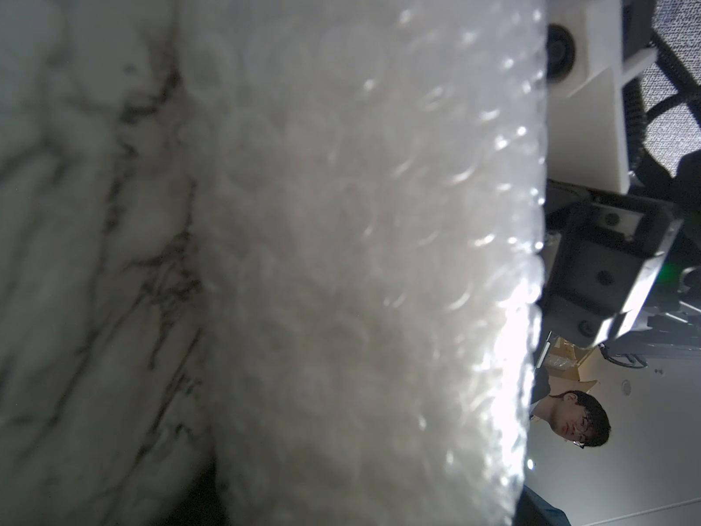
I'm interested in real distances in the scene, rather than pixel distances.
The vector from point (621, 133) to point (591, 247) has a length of 4.4 cm.
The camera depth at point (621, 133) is 12.0 cm.
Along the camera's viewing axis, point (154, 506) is 5.9 cm out.
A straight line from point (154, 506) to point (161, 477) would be 0.5 cm long.
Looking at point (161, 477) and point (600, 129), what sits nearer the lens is point (161, 477).
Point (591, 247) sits 12.9 cm from the camera.
